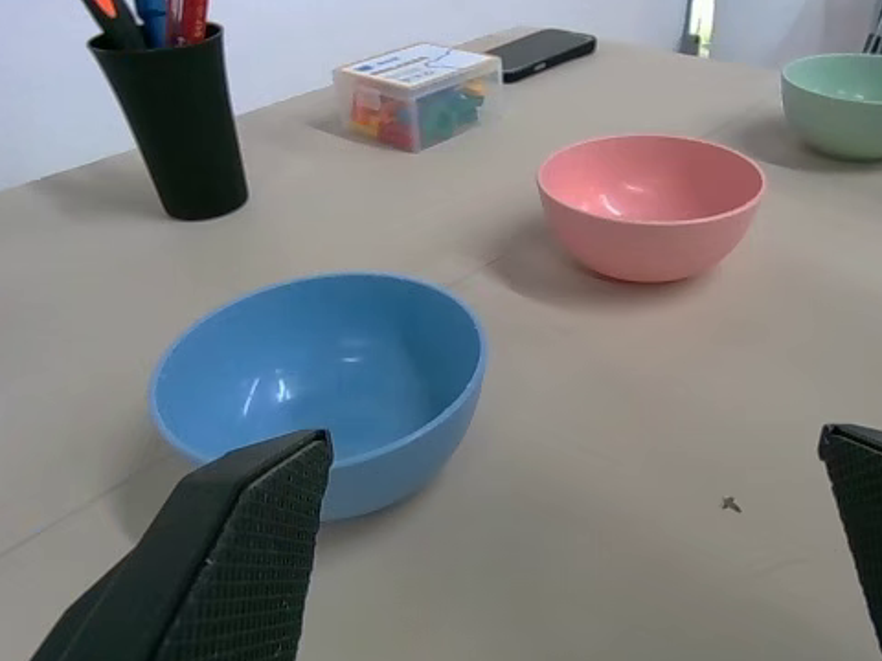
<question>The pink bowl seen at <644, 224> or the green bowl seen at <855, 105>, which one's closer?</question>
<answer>Closer: the pink bowl</answer>
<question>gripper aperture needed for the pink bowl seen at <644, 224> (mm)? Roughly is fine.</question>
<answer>Roughly 112 millimetres.</answer>
